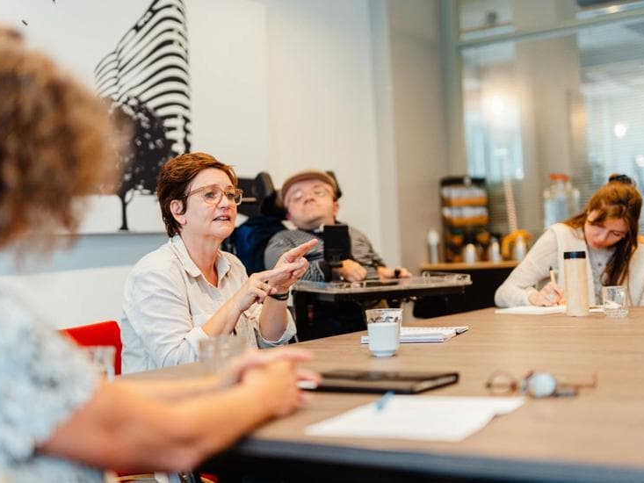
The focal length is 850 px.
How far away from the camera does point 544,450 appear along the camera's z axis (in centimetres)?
109

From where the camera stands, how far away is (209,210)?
290 cm

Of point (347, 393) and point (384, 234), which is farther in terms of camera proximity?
point (384, 234)

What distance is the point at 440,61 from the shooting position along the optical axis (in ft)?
23.0

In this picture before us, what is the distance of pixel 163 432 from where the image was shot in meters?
1.10

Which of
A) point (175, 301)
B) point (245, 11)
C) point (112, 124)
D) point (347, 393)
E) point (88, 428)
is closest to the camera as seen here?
point (88, 428)

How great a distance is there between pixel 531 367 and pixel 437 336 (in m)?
0.59

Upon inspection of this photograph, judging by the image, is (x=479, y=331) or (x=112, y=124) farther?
(x=112, y=124)

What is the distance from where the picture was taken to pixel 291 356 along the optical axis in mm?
1497

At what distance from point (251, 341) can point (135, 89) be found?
5.92 feet

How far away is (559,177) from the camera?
255 inches

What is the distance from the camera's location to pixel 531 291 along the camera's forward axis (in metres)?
3.66

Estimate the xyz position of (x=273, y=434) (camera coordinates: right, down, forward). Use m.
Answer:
(-0.07, 0.29, 1.27)

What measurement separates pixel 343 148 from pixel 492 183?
1517 mm

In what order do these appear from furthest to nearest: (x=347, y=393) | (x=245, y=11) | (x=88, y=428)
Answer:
1. (x=245, y=11)
2. (x=347, y=393)
3. (x=88, y=428)

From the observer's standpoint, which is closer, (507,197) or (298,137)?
(298,137)

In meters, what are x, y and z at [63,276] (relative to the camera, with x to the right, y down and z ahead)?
(-1.14, 0.15, 3.74)

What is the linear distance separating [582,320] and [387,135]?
352cm

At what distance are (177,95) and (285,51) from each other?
1.24 m

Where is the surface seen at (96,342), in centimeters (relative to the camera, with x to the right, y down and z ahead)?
(-72, 32, 271)

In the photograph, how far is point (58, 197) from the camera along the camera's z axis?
111cm

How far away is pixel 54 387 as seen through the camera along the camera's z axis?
3.48ft

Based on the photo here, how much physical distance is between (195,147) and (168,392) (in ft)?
10.4
